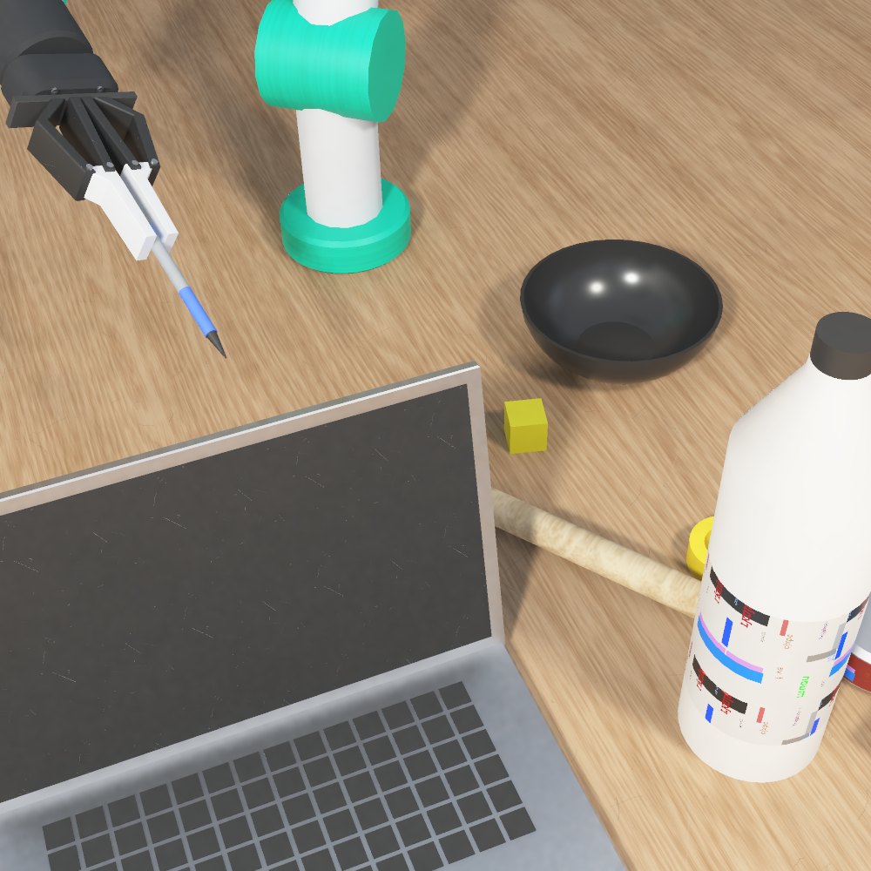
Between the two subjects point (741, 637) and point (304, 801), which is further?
point (304, 801)

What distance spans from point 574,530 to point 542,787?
7.59 inches

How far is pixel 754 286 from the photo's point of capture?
111.4 centimetres

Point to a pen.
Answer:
(185, 293)

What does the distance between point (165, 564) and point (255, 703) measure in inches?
4.83

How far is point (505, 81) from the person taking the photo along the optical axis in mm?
1383

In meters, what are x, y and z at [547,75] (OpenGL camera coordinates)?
(0.121, 0.390, -1.391)

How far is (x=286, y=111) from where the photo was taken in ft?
4.424

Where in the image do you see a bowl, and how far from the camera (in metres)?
[620,309], 1.085 metres

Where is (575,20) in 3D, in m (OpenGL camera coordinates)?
(0.161, 0.479, -1.482)

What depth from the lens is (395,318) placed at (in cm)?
109.4

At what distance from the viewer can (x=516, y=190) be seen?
4.039 ft

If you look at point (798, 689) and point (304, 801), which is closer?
point (798, 689)

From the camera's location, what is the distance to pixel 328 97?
1.031 metres

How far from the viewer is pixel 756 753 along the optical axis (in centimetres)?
74.7

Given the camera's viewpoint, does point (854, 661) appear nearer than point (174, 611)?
No

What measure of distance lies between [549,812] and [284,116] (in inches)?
33.21

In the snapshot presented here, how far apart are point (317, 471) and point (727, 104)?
81.2cm

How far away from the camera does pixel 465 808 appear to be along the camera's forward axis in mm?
745
